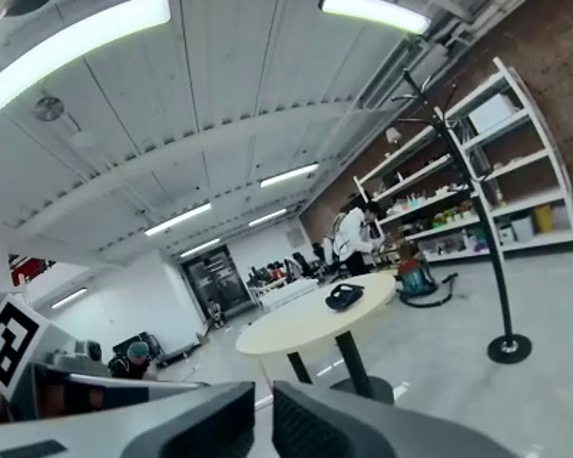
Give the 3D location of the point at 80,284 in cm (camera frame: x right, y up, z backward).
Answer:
(-482.7, -106.5, -368.3)

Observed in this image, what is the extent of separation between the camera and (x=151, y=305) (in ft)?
13.738

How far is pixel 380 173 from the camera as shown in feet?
12.969

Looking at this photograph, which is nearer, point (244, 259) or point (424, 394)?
point (424, 394)

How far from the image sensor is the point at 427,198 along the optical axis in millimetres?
3202

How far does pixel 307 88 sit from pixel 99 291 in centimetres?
571.9

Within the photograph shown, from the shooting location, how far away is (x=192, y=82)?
178.0 cm

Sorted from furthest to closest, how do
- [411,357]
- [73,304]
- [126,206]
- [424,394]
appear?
[73,304]
[126,206]
[411,357]
[424,394]

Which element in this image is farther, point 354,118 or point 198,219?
point 198,219

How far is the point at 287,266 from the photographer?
224.38 inches

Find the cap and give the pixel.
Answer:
(344, 292)

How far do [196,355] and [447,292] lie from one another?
4568 millimetres

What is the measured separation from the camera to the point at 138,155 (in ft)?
7.226

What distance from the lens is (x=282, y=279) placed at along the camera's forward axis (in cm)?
466.7

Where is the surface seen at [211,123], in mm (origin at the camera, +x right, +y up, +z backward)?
(-857, 1279, -2440)

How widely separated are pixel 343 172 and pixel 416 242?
2.530 meters

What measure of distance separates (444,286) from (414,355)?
1382 mm

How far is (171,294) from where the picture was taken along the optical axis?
4416mm
